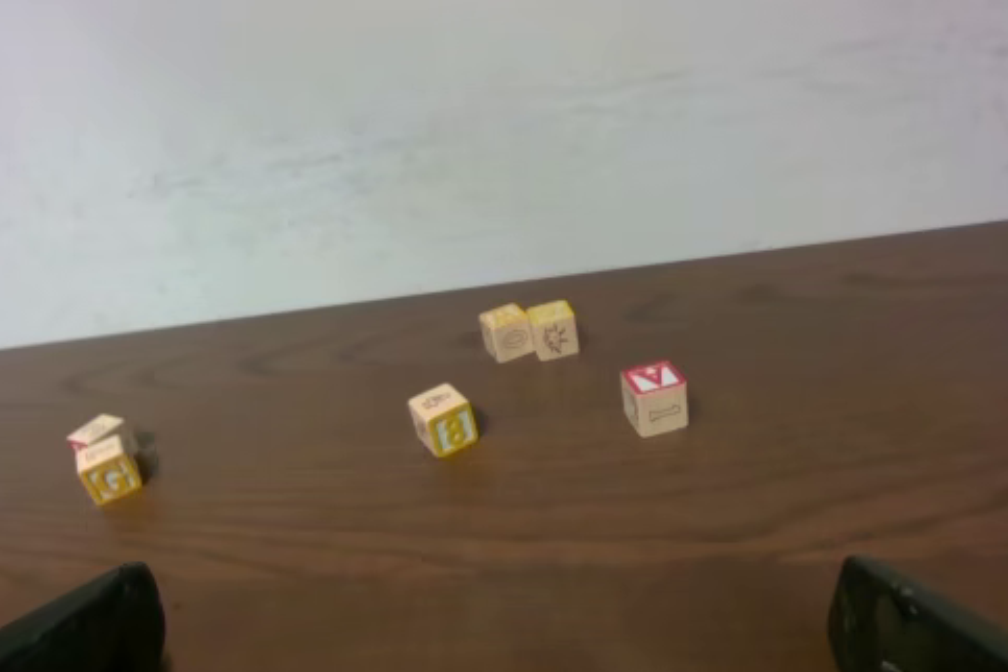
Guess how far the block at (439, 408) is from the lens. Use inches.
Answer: 16.1
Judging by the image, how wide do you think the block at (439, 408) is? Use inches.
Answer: 1.4
